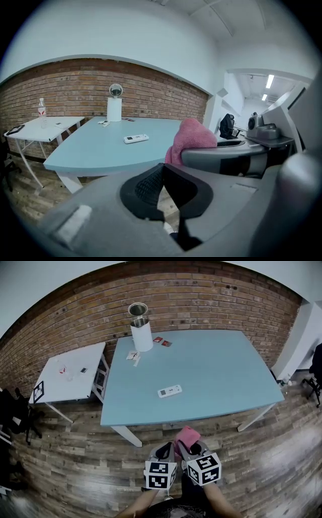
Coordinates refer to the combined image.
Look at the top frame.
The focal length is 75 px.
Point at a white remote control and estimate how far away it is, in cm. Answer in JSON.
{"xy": [135, 139], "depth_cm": 36.5}
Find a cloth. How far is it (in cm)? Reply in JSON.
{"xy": [190, 142], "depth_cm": 10.4}
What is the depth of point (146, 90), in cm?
92.7
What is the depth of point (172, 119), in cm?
121.4
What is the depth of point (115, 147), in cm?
28.8
